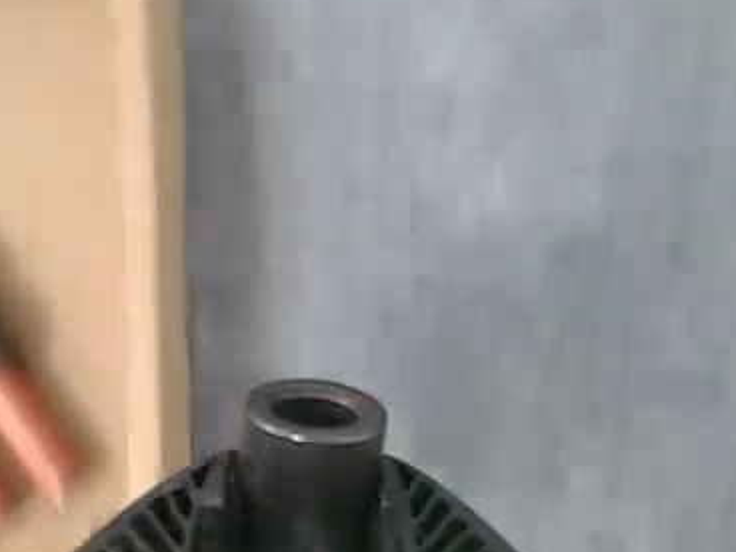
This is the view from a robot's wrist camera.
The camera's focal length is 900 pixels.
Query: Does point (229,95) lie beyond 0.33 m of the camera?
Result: no
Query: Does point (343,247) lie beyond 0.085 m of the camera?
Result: yes
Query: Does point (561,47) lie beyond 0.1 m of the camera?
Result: yes
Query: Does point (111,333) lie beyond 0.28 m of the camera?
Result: no
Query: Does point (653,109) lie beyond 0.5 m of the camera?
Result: no
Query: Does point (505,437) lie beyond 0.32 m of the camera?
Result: no
